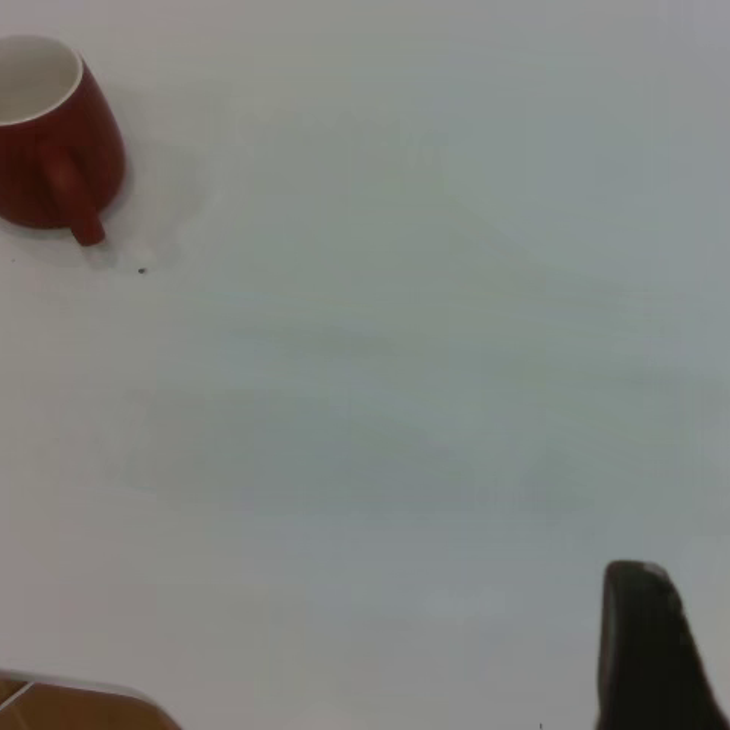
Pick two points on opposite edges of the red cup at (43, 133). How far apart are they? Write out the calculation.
True size ~ 10.7 cm
Endpoints: (43, 38), (43, 227)
Apparent size = 227 - 38 = 189 px
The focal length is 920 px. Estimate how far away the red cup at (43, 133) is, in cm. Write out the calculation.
Depth = focal length * true size / apparent size = 920 * 10.7 / 189 = 52.1 cm
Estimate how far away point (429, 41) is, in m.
0.662
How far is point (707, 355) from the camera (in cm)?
53.5
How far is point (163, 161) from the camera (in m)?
0.600
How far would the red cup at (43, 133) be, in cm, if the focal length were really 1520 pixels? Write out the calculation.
Depth = focal length * true size / apparent size = 1520 * 10.7 / 189 = 86.1 cm
